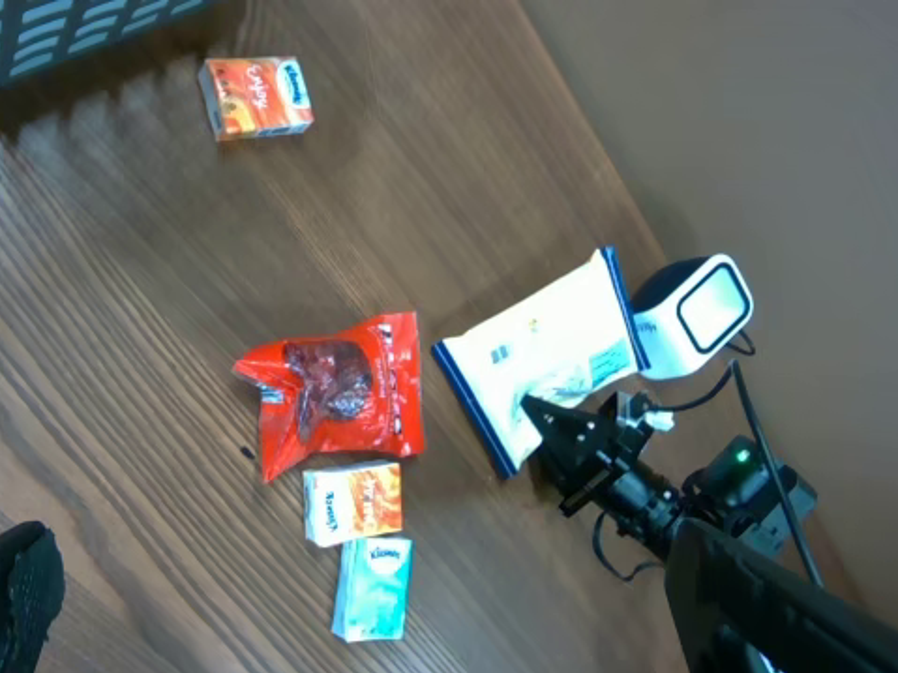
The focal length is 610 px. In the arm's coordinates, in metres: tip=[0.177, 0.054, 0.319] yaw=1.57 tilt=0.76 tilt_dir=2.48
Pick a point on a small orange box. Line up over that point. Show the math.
Small orange box: at (254, 87)
Going straight down, the gripper lands at: (95, 443)
Offset right in the image ≈ 0.088 m
Offset up in the image ≈ 0.252 m
Image right, in the arm's axes = (cos(yaw), sin(yaw)) = (cos(1.57), sin(1.57)) = (0.001, 1.000)
Image up, in the arm's axes = (-sin(yaw), cos(yaw)) = (-1.000, 0.001)
Move = offset right × image right + offset up × image up = 0.088 × (0.001, 1.000) + 0.252 × (-1.000, 0.001) = (-0.252, 0.088) m
New position = tip + move = (0.177, 0.054) + (-0.252, 0.088) = (-0.075, 0.142) m
Distance to move = √((-0.252)² + 0.088²) = 0.267 m
Already lined up (within 0.02 m)? 0.267 ≥ 0.02, so no
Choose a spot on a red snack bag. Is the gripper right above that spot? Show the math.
Red snack bag: at (340, 381)
Going straight down, the gripper lands at: (95, 443)
Offset right in the image ≈ 0.151 m
Offset up in the image ≈ 0.043 m
Image right, in the arm's axes = (cos(yaw), sin(yaw)) = (cos(1.57), sin(1.57)) = (0.001, 1.000)
Image up, in the arm's axes = (-sin(yaw), cos(yaw)) = (-1.000, 0.001)
Move = offset right × image right + offset up × image up = 0.151 × (0.001, 1.000) + 0.043 × (-1.000, 0.001) = (-0.043, 0.151) m
New position = tip + move = (0.177, 0.054) + (-0.043, 0.151) = (0.134, 0.205) m
Distance to move = √((-0.043)² + 0.151²) = 0.157 m
Lined up (within 0.02 m)? 0.157 ≥ 0.02, so no
